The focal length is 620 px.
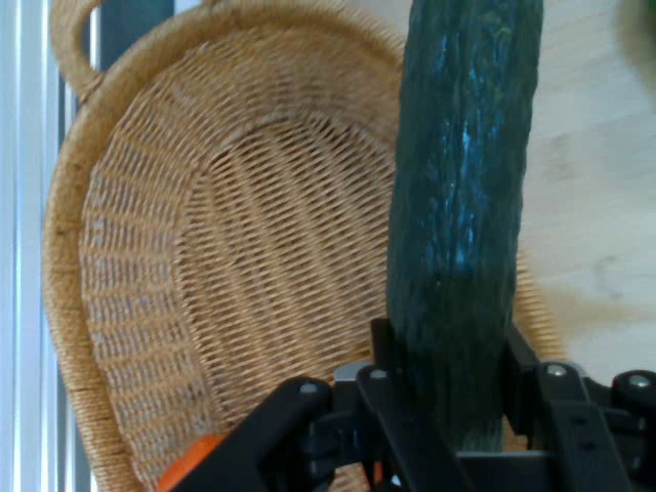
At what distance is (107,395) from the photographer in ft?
1.24

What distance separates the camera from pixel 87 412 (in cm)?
36.5

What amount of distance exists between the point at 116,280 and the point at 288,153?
139 millimetres

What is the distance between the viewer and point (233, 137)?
1.302 feet

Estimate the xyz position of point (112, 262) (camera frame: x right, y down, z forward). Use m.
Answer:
(-0.139, 0.011, 0.401)

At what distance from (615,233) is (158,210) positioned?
27.5cm

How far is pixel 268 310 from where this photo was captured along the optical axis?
1.278ft

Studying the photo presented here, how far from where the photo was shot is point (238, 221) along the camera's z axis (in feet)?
1.31

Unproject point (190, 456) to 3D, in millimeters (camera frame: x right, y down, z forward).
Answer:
(-76, 117, 345)

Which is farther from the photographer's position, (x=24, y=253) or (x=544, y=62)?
(x=24, y=253)

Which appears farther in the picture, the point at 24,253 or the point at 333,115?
the point at 24,253

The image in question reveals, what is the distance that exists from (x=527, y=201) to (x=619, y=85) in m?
0.07

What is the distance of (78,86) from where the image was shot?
0.36 m

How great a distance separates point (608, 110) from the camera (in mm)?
318

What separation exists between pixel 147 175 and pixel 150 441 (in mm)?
167

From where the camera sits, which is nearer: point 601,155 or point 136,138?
point 601,155

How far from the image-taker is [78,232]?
384mm
